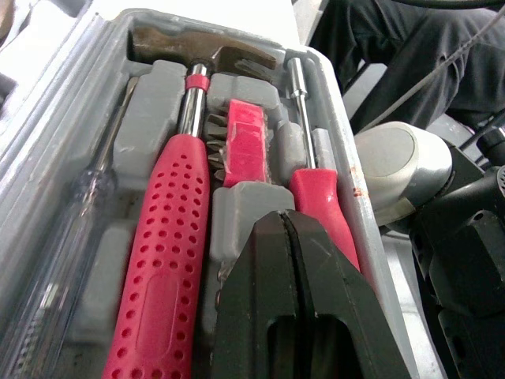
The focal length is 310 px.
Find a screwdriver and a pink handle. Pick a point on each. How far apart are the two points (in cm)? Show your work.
Screwdriver: pixel (32, 343), depth ≈ 7.1 cm
Pink handle: pixel (151, 347), depth ≈ 7.1 cm
Difference across the image ≈ 2.8 cm
Depth difference = 7.1 - 7.1 = 0.0 cm
Total distance = √(difference across the image² + depth difference²) = √(2.8² + 0.0²) = 2.8 cm
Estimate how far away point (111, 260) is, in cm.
8.6
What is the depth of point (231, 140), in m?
0.12
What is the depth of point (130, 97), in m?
0.12
